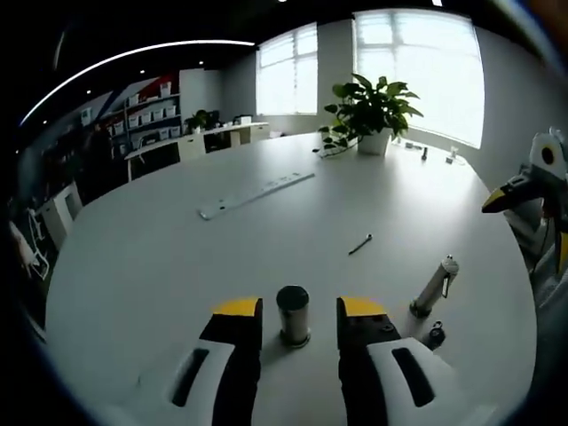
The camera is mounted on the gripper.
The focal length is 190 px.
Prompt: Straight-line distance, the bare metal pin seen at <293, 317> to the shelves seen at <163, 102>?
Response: about 209.5 inches

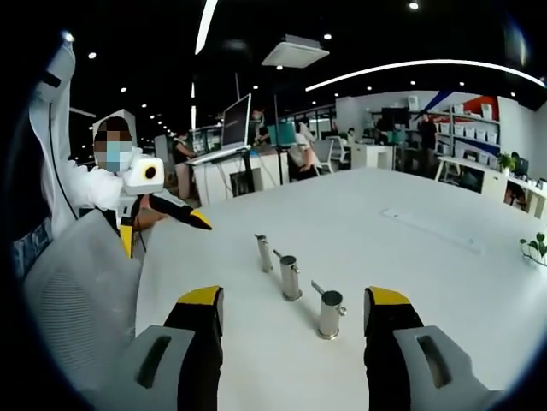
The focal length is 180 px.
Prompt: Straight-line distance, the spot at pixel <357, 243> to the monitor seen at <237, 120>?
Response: about 30.8 inches

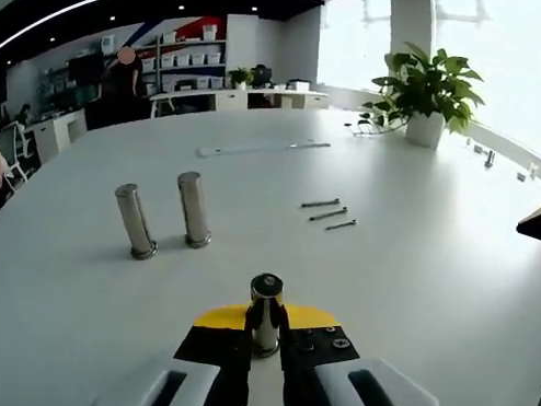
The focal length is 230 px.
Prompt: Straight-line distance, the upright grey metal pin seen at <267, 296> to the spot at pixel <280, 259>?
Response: about 4.0 inches

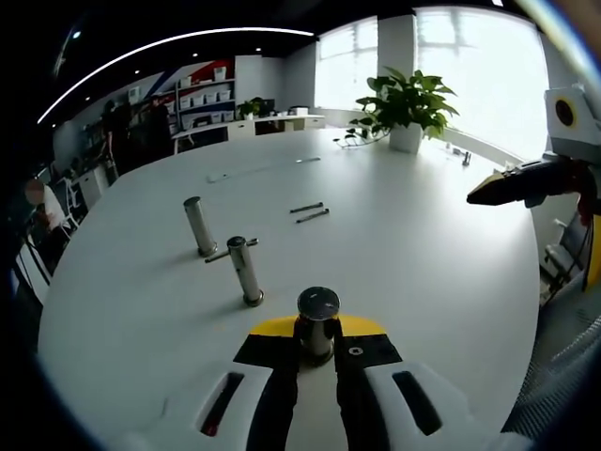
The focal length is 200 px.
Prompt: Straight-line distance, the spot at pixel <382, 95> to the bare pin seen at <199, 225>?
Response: about 33.2 inches

